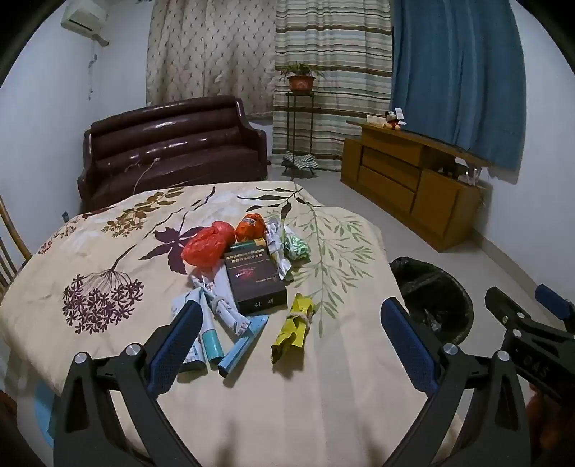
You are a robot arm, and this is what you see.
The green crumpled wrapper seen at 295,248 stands 2.4 cm high.
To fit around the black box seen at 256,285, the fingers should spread 5.5 cm.
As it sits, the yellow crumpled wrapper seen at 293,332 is 3.1 cm tall.
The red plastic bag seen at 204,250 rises 4.2 cm from the table.
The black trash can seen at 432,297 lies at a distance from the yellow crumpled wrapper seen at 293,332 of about 42.8 cm.
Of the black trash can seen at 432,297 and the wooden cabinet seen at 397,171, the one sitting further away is the wooden cabinet.
